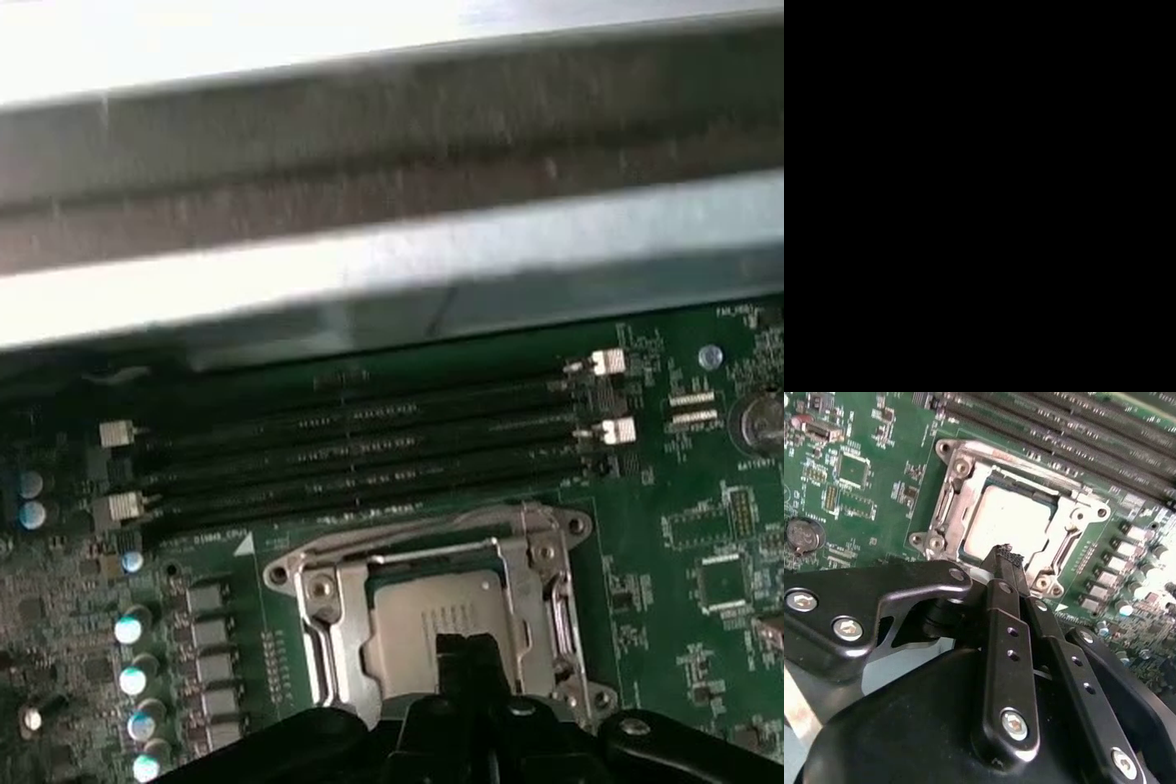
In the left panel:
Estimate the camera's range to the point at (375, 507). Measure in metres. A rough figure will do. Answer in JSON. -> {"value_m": 0.20}
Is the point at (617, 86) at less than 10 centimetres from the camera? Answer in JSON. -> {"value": true}
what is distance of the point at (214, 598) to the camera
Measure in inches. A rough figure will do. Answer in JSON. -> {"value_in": 8}
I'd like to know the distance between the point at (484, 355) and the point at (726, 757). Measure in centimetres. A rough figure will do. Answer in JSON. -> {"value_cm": 13}
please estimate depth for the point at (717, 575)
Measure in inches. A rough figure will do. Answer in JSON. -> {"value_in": 8}
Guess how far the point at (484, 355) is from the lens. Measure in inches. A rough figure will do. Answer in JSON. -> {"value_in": 8}
